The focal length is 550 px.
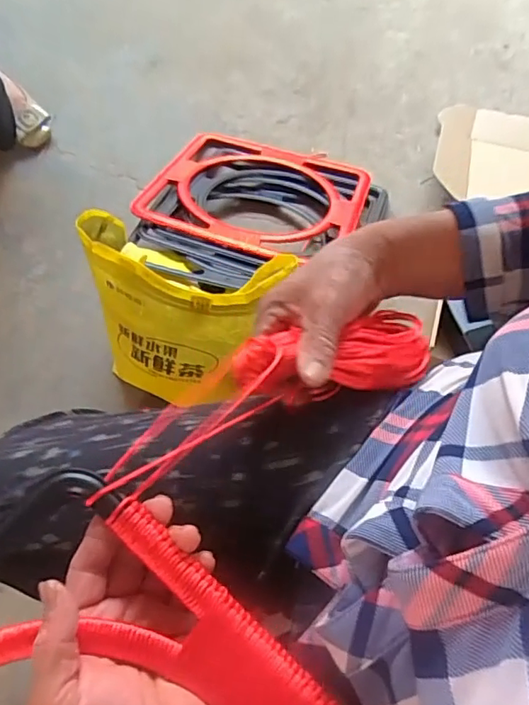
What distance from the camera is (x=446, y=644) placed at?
0.729 feet

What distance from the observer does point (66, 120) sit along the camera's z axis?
1112 millimetres

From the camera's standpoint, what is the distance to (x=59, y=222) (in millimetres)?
956

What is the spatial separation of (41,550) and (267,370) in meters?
0.22

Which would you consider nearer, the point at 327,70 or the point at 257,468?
the point at 257,468

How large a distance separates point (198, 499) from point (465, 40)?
113.1 centimetres

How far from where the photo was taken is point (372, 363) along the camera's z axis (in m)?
0.38

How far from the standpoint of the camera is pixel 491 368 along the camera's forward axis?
28.2 cm

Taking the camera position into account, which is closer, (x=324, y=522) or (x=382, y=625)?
(x=382, y=625)

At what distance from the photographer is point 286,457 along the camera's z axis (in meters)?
0.38

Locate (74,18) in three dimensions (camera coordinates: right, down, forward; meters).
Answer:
(-0.436, -0.753, 1.283)

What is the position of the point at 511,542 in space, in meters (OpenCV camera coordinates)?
(0.095, 0.074, 0.213)

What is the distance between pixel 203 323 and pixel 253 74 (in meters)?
0.70

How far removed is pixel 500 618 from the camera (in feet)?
0.70

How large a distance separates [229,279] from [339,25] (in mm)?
687

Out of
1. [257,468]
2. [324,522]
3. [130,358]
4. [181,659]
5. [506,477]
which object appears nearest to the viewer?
[506,477]

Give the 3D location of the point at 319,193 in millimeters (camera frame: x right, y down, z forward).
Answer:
(93, -274, 995)

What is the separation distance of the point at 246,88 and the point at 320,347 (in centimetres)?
90.6

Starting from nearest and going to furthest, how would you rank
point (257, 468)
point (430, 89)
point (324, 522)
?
point (324, 522) → point (257, 468) → point (430, 89)

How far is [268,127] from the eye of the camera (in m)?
1.07

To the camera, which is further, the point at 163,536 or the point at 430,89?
the point at 430,89

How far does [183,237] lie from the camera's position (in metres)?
0.82

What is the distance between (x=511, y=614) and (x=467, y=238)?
0.26 metres
